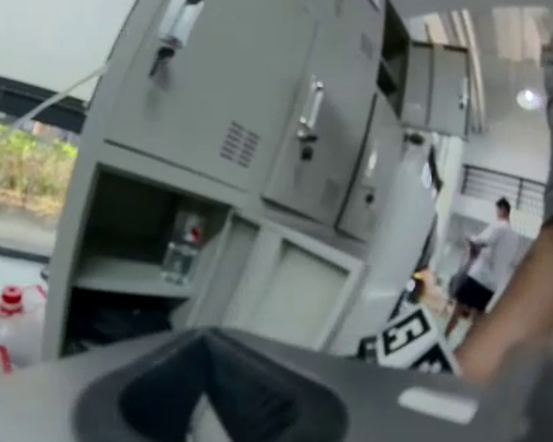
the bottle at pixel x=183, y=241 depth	43.3 centimeters
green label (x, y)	can't see any green label
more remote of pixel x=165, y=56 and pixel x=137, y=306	pixel x=137, y=306
